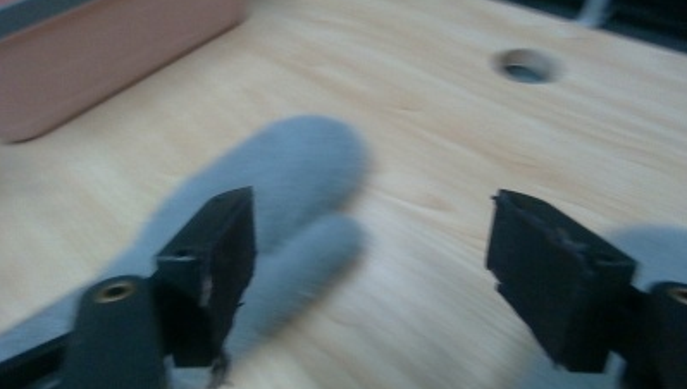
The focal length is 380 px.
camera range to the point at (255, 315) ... 176 millimetres.
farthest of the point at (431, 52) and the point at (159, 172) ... The point at (431, 52).
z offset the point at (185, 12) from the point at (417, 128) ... 46 millimetres.
